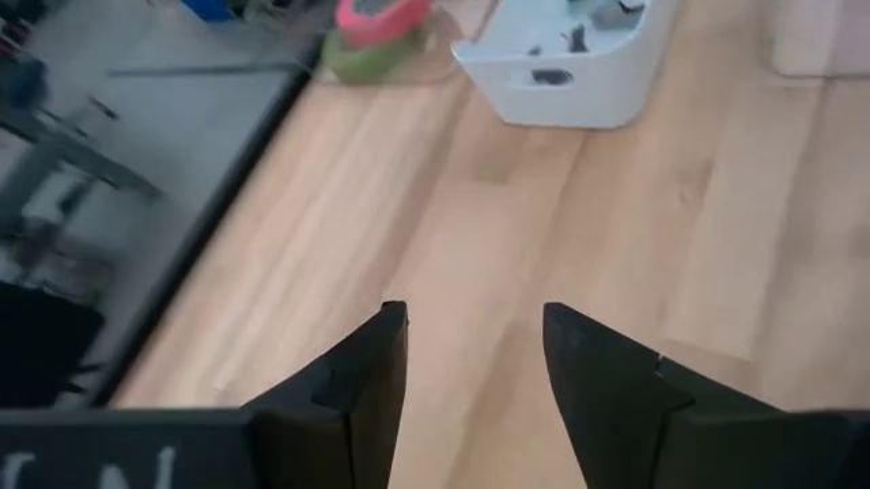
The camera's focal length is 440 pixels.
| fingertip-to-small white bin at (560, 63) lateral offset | Right: 6.9 cm. |
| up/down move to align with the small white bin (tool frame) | Up: 7.2 cm. |
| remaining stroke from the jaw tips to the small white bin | 21.7 cm. |
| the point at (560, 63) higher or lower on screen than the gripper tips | Higher. |
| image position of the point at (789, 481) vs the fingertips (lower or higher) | Lower. |
